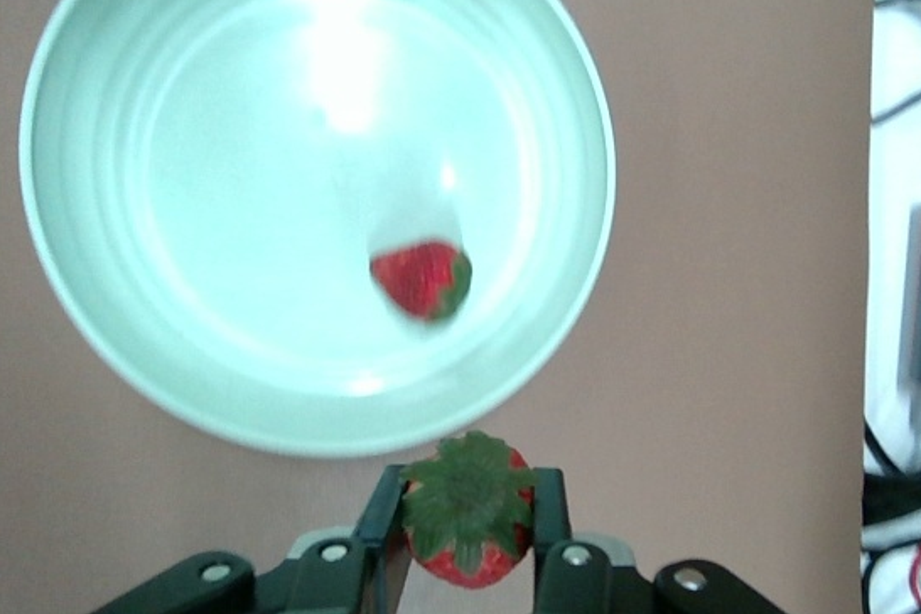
gripper opening for the red strawberry at (424, 275) = 3.2 centimeters.
line length the plate at (299, 75) to the red strawberry at (424, 275) = 8.8 centimeters.
